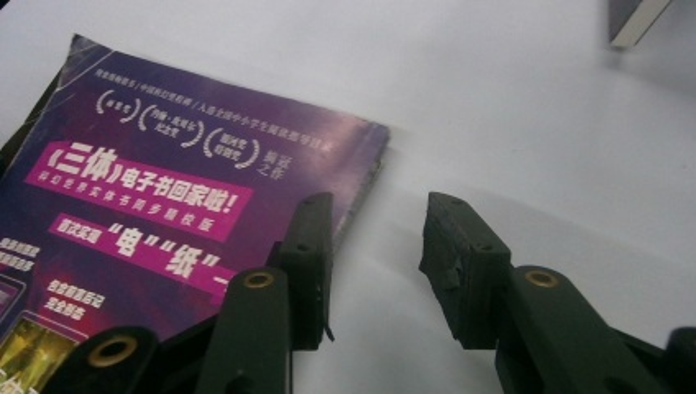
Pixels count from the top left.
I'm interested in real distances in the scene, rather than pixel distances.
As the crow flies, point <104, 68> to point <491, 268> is 21.5 cm.
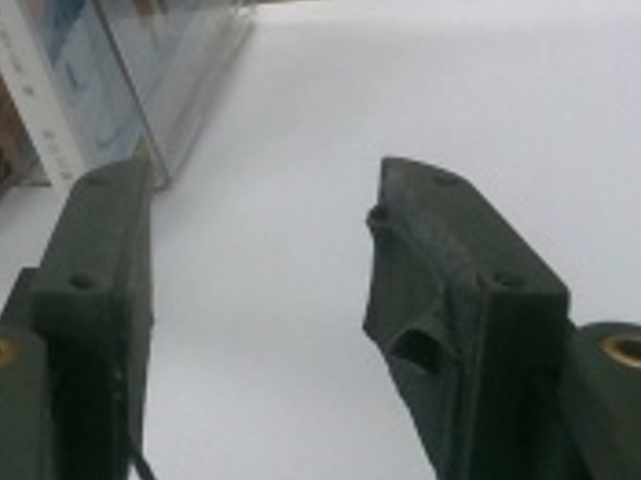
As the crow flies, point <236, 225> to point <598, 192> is 13.4 cm.
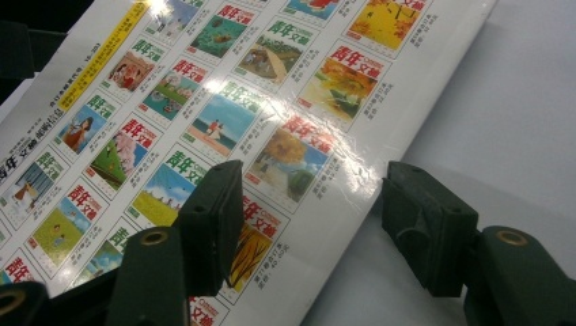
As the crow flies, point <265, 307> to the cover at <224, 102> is 7.6 cm.
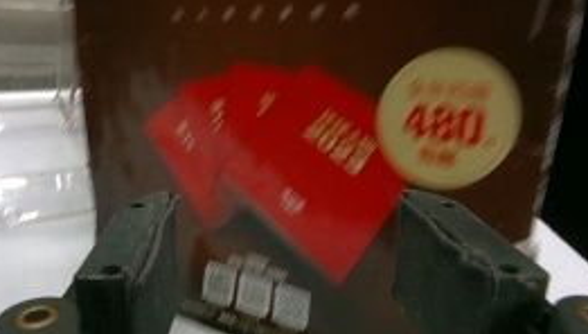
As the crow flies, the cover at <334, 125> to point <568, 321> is 13.6 cm.
